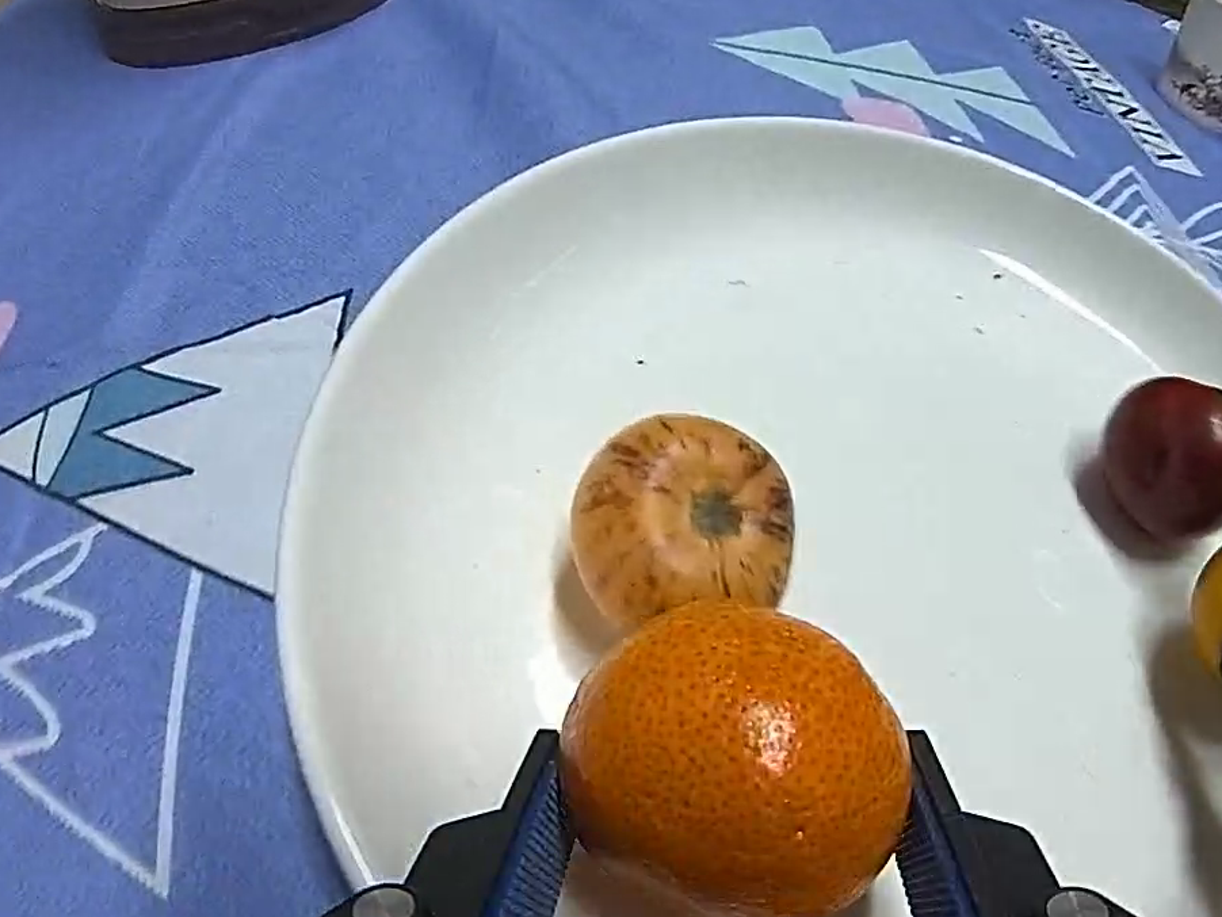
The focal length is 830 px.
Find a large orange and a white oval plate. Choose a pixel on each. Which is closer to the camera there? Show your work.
Large orange: pixel (733, 757), depth: about 9.1 cm
White oval plate: pixel (915, 317), depth: about 21.7 cm
Depths: 9.1 < 21.7
Closer to the camera: large orange
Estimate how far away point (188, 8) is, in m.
0.240
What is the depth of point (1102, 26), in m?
0.482
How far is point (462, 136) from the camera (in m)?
0.243
